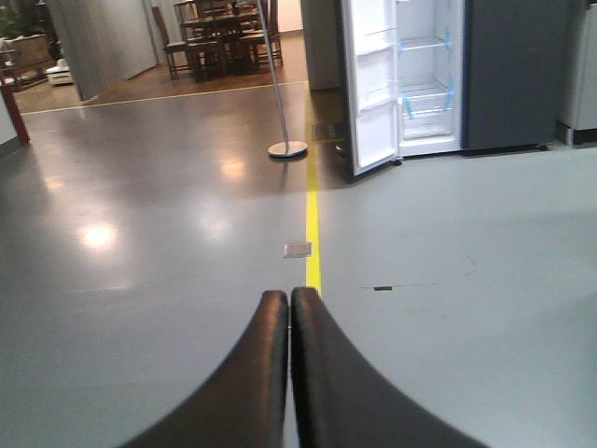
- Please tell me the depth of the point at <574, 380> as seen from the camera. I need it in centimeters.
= 117.2
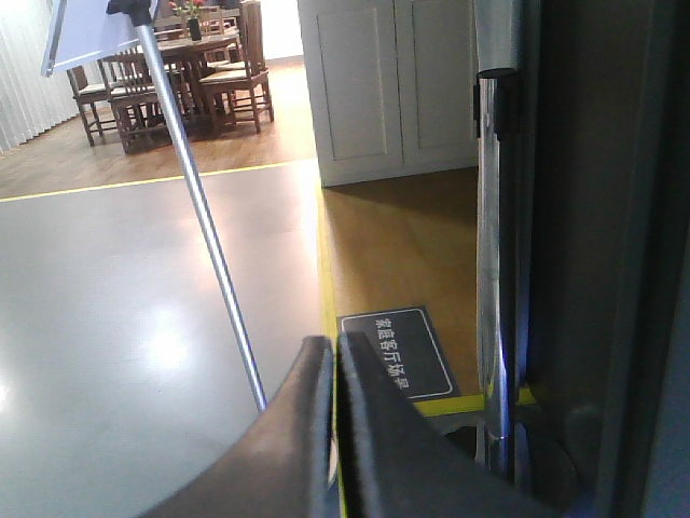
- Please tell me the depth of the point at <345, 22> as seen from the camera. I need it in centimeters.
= 274.7
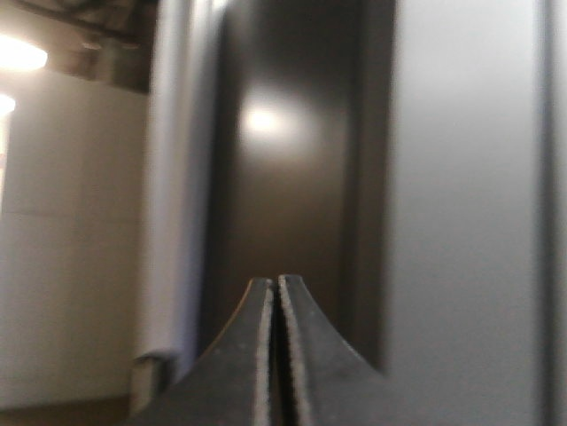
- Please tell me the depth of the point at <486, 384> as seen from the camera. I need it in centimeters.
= 76.7
